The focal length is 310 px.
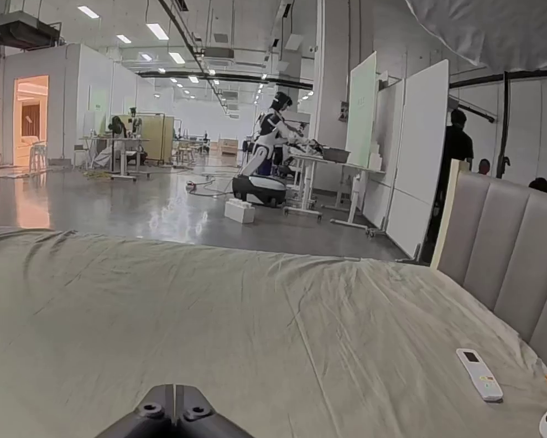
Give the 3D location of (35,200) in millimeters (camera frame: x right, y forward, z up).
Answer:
(-2976, 3192, 323)

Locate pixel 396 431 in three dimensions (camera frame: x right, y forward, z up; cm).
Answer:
(18.6, 34.3, -26.5)

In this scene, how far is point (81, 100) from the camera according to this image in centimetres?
564.3

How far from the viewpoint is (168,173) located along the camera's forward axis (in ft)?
19.22

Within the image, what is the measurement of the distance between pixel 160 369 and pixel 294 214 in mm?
3628

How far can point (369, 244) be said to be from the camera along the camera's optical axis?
3.21 m

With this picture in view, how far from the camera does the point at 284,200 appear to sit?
416.4 centimetres

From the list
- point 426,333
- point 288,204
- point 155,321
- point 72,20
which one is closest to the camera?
point 155,321

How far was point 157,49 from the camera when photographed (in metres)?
6.59

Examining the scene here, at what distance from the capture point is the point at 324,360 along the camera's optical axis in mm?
476

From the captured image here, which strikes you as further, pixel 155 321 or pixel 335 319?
pixel 335 319

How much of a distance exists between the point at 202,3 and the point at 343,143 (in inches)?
185.35

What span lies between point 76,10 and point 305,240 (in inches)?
288.93

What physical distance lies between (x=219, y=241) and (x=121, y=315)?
208.7 centimetres

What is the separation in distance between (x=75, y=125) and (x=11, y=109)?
179.1 centimetres

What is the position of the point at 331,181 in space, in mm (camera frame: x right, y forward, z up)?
(1003, 5431, 635)

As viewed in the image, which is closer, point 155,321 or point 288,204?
point 155,321

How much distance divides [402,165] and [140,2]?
21.134 feet

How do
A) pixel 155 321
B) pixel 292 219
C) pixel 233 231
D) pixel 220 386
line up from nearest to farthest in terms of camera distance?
1. pixel 220 386
2. pixel 155 321
3. pixel 233 231
4. pixel 292 219

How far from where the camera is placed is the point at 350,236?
3422mm

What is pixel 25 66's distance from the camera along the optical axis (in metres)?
5.09

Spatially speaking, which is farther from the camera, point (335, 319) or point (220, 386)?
point (335, 319)

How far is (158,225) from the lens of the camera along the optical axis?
2840mm
